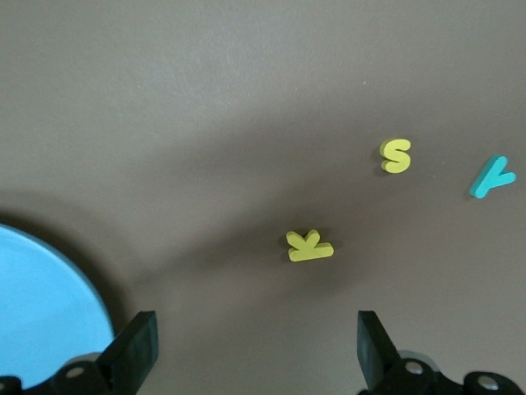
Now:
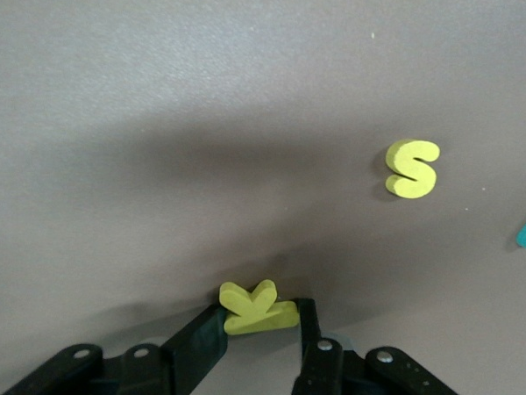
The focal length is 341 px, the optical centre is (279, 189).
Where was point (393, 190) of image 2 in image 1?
[385, 169]
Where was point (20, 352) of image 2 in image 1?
[181, 280]
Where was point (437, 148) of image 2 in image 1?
[409, 142]
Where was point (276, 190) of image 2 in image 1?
[316, 175]
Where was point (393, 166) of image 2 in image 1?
[384, 155]
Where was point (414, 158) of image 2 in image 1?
[395, 149]
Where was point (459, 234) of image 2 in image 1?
[431, 192]
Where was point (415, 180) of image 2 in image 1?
[398, 162]
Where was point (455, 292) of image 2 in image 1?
[432, 229]
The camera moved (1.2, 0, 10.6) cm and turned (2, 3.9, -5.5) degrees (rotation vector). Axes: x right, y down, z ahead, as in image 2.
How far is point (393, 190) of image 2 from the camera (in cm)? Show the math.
In image 1: (385, 169)
Lens distortion: small
With the camera's turn undone = (385, 169) rotated by (-2, -3.9, 5.5) degrees = (361, 190)
Parallax in x = 361 - 393 = -32 px
Pixels from centre = 361 - 279 = 82 px
Depth = (focal length * move right - pixels from centre * move ahead) / parallax = (341 * 1.2 - 82 * 10.6) / (-32) = (409.2 - 869.2) / (-32) = -460 / (-32) = 14.4 cm
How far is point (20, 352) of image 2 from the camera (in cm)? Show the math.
In image 1: (181, 280)
Lens distortion: small
With the camera's turn undone = (181, 280) rotated by (-2, -3.9, 5.5) degrees = (145, 284)
Parallax in x = 145 - 20 = 125 px
Pixels from centre = 145 - 279 = -134 px
Depth = (focal length * move right - pixels from centre * move ahead) / parallax = (341 * 1.2 - (-134) * 10.6) / 125 = (409.2 - (-1420.4)) / 125 = 1829.6 / 125 = 14.6 cm
